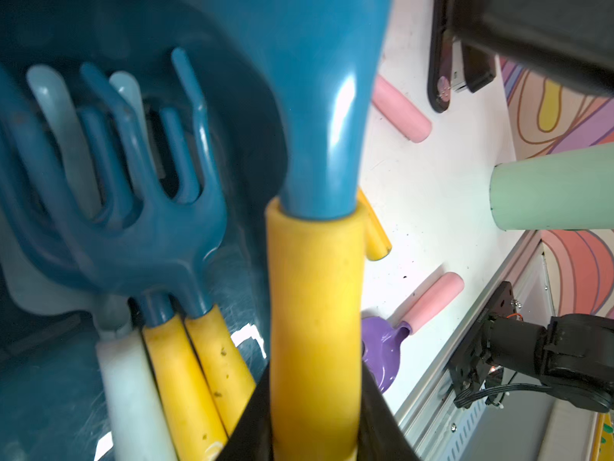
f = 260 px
Query: What distance separates pixel (8,332) from the camera? A rough figure will do.
Result: Relative to the camera, pixel (8,332) sits at a depth of 118 mm.
Query: What distance separates pixel (454,208) from the camera? A rough figure will do.
Result: Relative to the camera, pixel (454,208) sits at a depth of 339 mm.
Query: What distance separates pixel (543,372) from the camera? A rough figure will do.
Result: Relative to the camera, pixel (543,372) sits at a depth of 284 mm.
Query: What distance separates pixel (454,186) from the camera? A rough figure will do.
Result: Relative to the camera, pixel (454,186) sits at a depth of 338 mm.
